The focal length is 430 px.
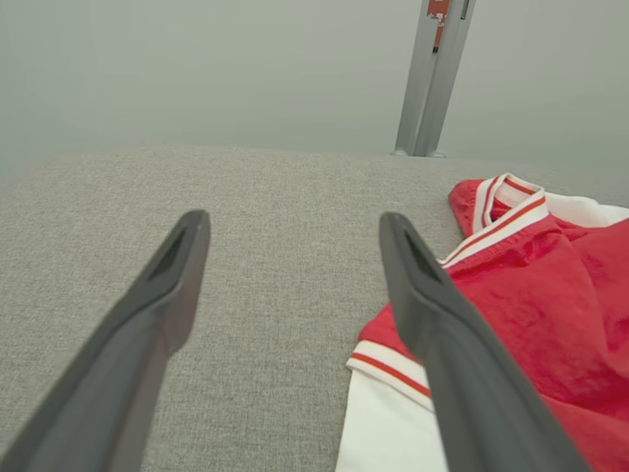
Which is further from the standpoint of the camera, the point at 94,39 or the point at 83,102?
the point at 83,102

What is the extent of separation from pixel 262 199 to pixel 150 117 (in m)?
0.462

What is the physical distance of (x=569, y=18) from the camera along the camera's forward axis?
65.1 cm

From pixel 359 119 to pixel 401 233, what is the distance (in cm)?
66.7

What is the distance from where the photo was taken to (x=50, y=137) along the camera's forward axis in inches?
28.20

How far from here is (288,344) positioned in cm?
23.9

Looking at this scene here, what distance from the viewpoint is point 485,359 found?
7.1 cm

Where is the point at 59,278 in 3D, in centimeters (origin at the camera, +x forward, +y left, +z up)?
(26.6, 16.5, -2.8)

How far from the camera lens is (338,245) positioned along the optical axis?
1.011 ft

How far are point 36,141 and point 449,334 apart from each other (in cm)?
85.1

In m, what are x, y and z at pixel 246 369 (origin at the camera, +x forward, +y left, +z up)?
(0.224, 0.036, -0.069)

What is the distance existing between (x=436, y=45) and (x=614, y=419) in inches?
24.04

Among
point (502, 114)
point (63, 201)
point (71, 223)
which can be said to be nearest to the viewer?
point (71, 223)

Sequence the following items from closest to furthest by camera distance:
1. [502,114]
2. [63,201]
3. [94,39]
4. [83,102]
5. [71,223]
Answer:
[71,223]
[63,201]
[94,39]
[83,102]
[502,114]

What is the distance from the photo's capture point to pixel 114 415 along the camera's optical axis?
0.062 meters

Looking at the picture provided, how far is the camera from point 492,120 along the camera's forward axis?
2.444 ft

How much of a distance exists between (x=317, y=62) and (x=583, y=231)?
0.496 m

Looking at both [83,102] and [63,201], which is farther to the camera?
[83,102]

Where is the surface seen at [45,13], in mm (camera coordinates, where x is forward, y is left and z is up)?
(599, 416, 345)

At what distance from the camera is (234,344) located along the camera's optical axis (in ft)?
0.772

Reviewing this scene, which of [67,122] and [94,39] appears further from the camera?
[67,122]

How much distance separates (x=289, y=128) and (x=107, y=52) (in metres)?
0.322

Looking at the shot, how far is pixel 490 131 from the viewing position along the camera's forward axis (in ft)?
2.489
